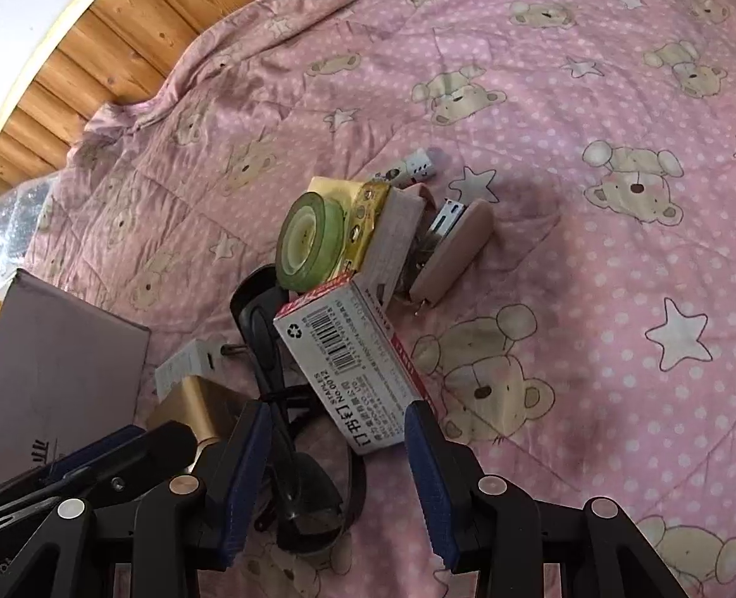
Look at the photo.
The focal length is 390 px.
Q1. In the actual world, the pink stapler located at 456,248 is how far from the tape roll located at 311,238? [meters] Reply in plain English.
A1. Straight line: 0.066 meters.

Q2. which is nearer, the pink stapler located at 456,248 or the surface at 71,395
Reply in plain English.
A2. The pink stapler located at 456,248 is closest.

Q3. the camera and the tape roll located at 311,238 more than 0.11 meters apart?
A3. yes

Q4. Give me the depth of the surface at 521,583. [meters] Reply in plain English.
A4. The camera is 0.050 meters from the surface at 521,583.

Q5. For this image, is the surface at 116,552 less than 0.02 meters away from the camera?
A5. no

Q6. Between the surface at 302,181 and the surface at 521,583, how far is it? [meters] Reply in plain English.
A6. Roughly 0.259 meters.

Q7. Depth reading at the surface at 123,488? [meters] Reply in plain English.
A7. I'd estimate 0.101 meters.

